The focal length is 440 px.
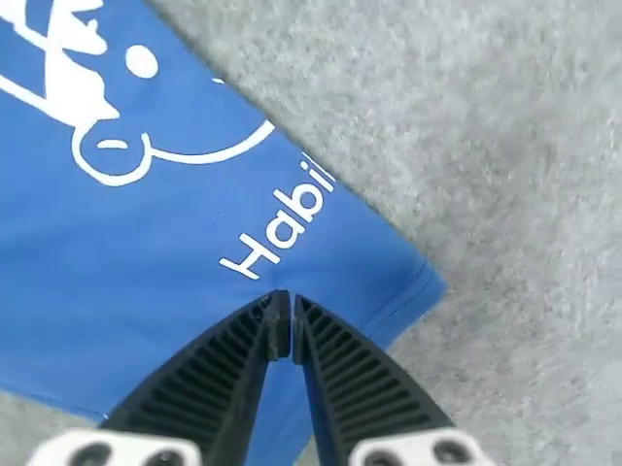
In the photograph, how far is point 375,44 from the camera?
189mm

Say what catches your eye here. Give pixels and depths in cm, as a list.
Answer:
- white lettering (277, 228): 19.6 cm

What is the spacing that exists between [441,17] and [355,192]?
8.5 cm

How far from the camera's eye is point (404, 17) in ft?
0.62

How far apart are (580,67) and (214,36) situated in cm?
17.5

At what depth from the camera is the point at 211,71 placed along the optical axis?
0.578 feet

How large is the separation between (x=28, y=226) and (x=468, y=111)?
19.6cm

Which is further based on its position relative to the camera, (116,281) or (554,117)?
(554,117)

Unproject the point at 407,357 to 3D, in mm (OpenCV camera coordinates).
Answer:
(46, 65, 228)

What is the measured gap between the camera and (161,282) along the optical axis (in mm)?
190

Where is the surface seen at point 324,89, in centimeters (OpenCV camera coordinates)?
(0.2, -6.2, 18.8)

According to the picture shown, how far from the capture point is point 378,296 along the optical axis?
0.21 m

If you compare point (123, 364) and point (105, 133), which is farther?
point (123, 364)

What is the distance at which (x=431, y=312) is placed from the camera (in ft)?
0.74

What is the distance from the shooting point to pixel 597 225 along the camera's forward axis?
23.9 cm

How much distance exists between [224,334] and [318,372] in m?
0.03

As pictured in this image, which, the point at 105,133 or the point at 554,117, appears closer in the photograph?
the point at 105,133

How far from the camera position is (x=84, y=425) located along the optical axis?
196 millimetres
